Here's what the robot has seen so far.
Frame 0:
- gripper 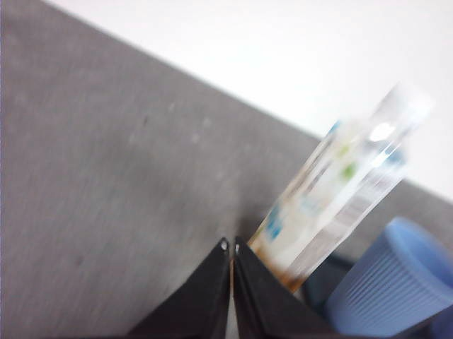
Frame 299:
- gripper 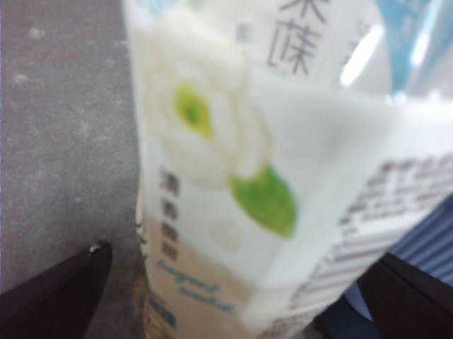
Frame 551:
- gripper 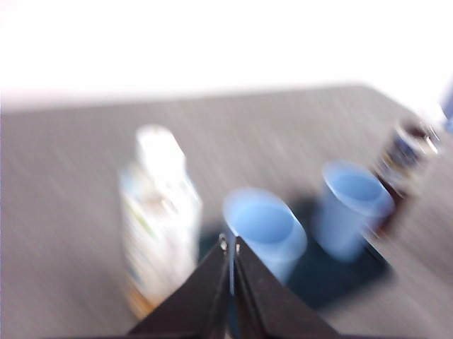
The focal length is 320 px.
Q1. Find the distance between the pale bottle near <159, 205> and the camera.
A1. roughly 26.9 centimetres

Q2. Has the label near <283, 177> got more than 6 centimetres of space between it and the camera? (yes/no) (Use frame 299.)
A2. yes

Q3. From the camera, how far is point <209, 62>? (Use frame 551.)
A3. roughly 79.9 centimetres

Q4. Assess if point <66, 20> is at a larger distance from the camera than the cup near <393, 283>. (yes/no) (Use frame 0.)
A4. yes

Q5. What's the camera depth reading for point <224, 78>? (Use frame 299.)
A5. roughly 13.1 centimetres

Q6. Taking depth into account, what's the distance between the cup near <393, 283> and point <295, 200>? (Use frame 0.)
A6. roughly 11.4 centimetres

